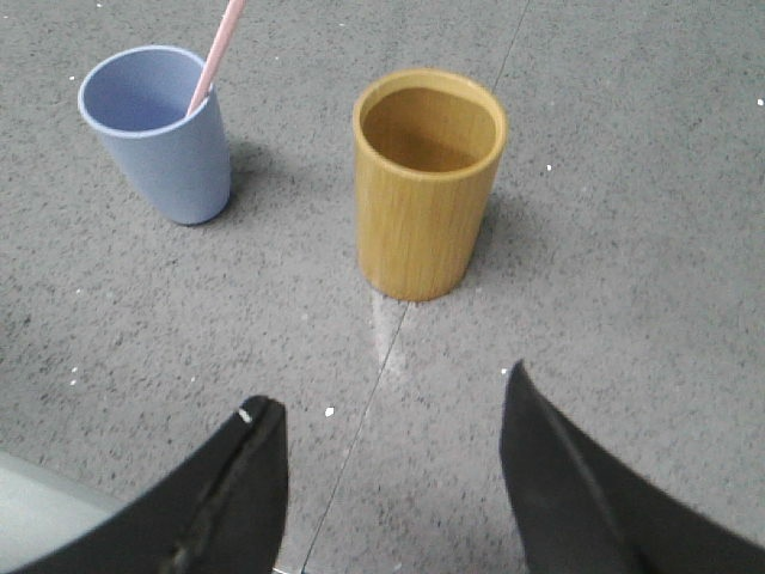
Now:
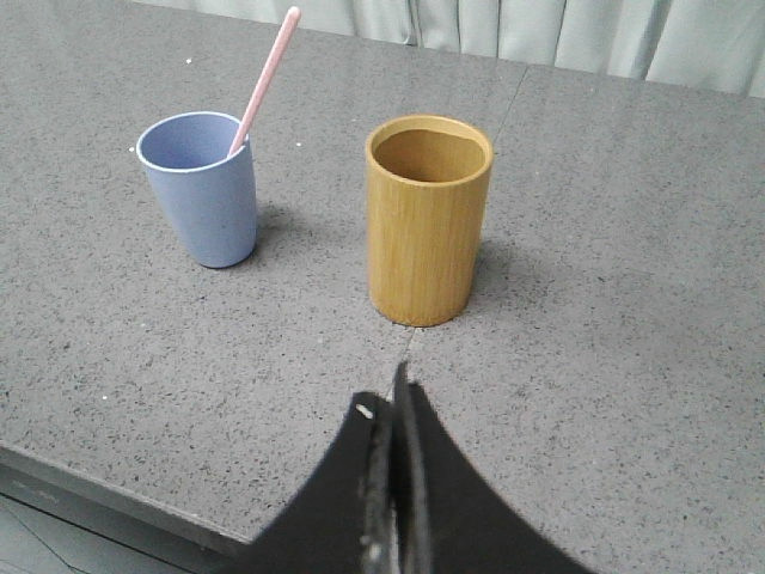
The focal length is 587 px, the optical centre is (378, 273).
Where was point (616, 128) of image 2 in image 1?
[645, 43]
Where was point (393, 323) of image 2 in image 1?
[385, 296]
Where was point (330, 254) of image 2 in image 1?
[315, 208]
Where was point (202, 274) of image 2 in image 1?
[172, 232]
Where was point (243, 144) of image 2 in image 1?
[206, 95]
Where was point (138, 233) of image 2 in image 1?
[97, 177]
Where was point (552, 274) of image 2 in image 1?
[561, 237]
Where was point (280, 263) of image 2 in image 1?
[259, 219]
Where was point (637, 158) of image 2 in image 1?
[667, 85]
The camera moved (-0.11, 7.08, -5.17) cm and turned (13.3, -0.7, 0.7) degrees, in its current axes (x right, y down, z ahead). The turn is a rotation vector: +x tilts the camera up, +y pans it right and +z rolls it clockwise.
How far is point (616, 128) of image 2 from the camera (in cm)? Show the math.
Same point in image 1: (645, 43)
Lens distortion: small
With the camera's turn undone = (645, 43) rotated by (-13.3, 0.7, -0.7) degrees = (635, 186)
Disparity in y = 186 - 128 = 58 px
Pixels from centre = 186 - 273 = -87 px
Depth = (focal length * move down - pixels from centre * move ahead) / disparity = (587 * 7.08 - (-87) * (-5.17)) / 58 = (4155.96 - 449.79) / 58 = 3706.17 / 58 = 63.9 cm
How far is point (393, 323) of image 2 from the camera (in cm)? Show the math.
Same point in image 1: (385, 296)
Lens distortion: small
With the camera's turn undone = (385, 296) rotated by (-13.3, 0.7, -0.7) degrees = (394, 436)
Disparity in y = 436 - 323 = 113 px
Pixels from centre = 436 - 273 = 163 px
Depth = (focal length * move down - pixels from centre * move ahead) / disparity = (587 * 7.08 - 163 * (-5.17)) / 113 = (4155.96 - (-842.71)) / 113 = 4998.67 / 113 = 44.2 cm
